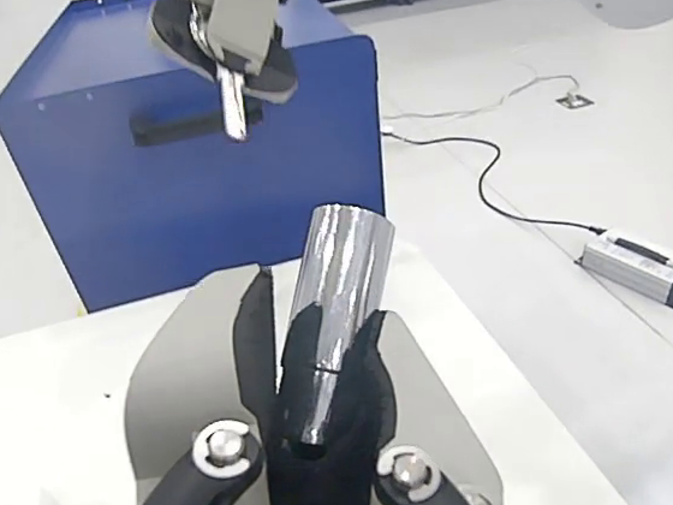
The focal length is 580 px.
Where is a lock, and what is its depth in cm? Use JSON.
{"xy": [335, 287], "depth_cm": 12.1}
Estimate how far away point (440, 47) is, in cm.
319.7
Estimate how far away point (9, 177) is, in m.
2.48
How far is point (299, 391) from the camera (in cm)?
11.4
